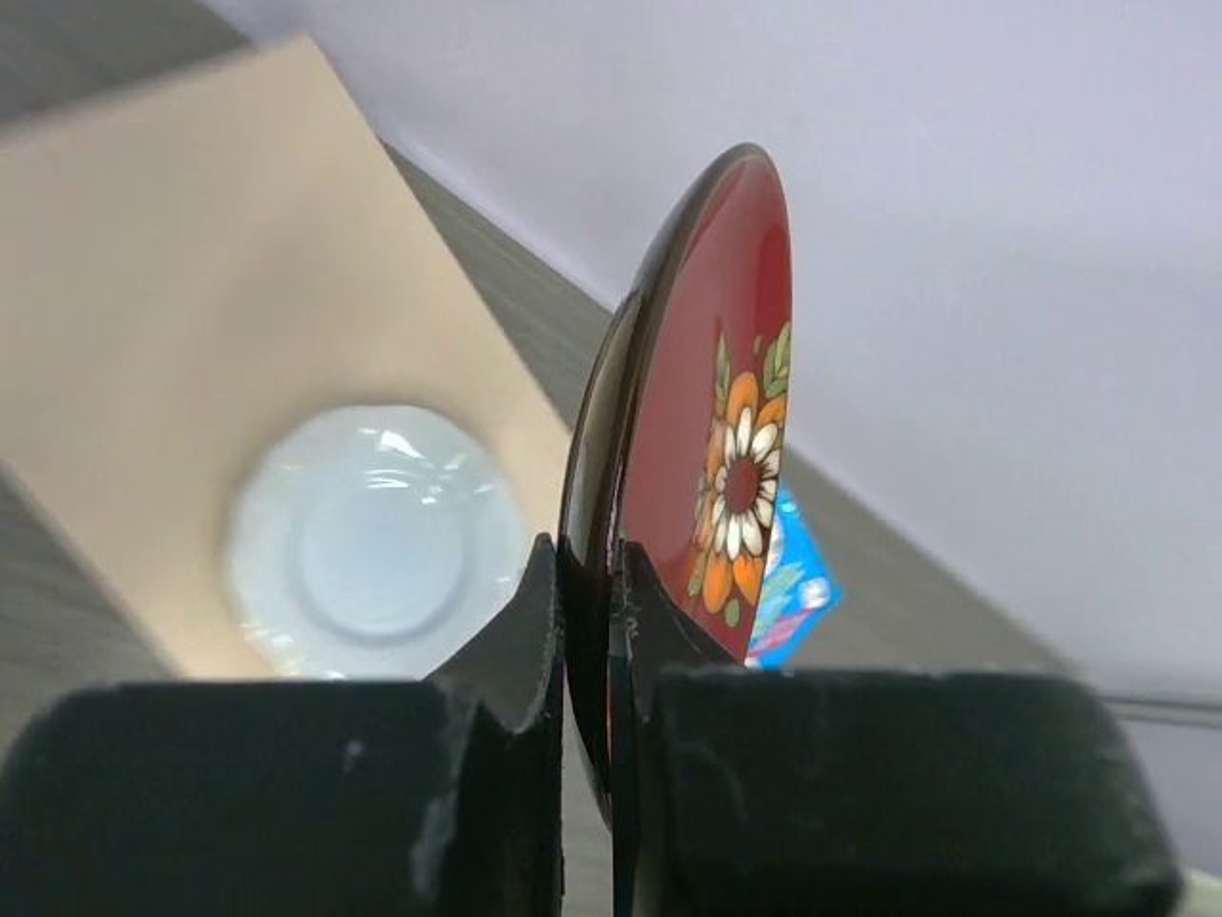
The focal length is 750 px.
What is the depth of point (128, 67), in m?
0.37
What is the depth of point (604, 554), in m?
0.12
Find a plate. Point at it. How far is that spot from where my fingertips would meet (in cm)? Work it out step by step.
Where the fingertips would meet: at (595, 554), depth ~ 14.9 cm
Plate: at (375, 549), depth ~ 39.5 cm
Ahead = object depth - fingertip depth = 39.5 - 14.9 = 24.6 cm
Right of the fingertips ~ -12.2 cm
Down from the fingertips ~ 2.7 cm
Total distance = sqrt(ahead**2 + right**2 + down**2) = sqrt(24.6**2 + (-12.2)**2 + 2.7**2) = 27.6 cm
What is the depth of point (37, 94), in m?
0.35
